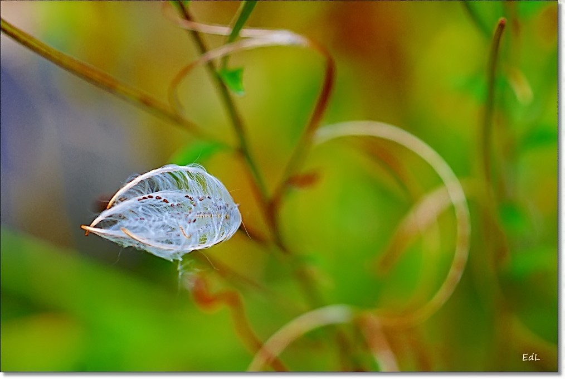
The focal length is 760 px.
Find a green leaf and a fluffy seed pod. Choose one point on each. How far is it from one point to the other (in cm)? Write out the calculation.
Green leaf: at (196, 152), depth ~ 12.7 cm
Fluffy seed pod: at (169, 212), depth ~ 10.7 cm
Offset in the image plane ~ 1.0 cm
Depth offset = 12.7 - 10.7 = 2.0 cm
Distance = sqrt(offset in the image plane**2 + depth offset**2) = sqrt(1.0**2 + 2.0**2) = 2.2 cm
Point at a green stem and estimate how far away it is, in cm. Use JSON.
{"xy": [490, 101], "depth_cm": 13.1}
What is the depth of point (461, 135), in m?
0.192
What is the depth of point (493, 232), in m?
0.165
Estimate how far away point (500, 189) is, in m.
0.157
